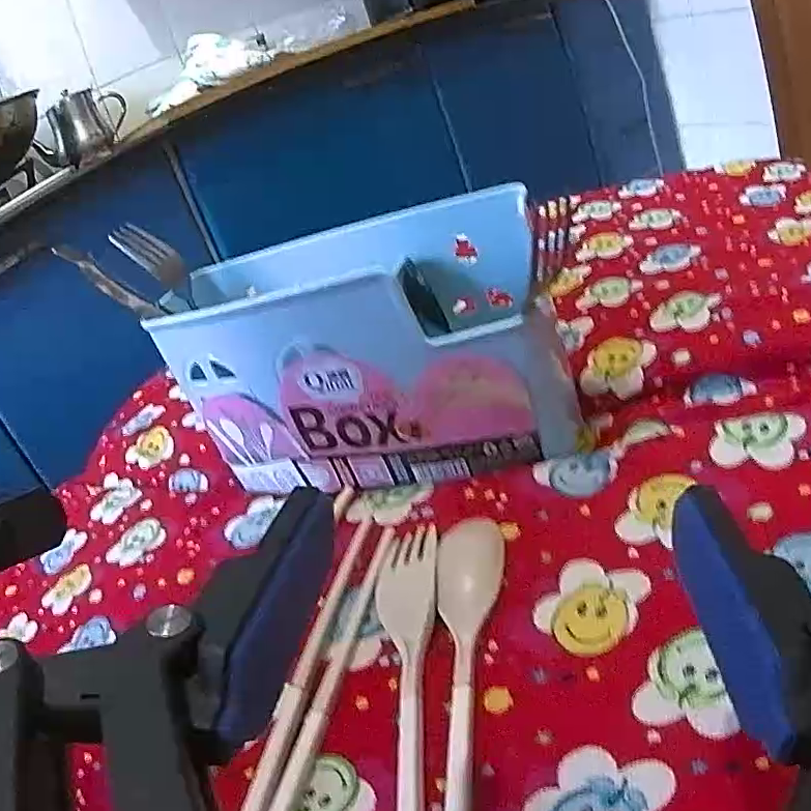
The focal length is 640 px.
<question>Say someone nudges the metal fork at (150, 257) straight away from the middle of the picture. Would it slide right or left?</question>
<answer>left</answer>
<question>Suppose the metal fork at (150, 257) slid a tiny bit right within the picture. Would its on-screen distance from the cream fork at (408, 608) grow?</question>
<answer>no</answer>
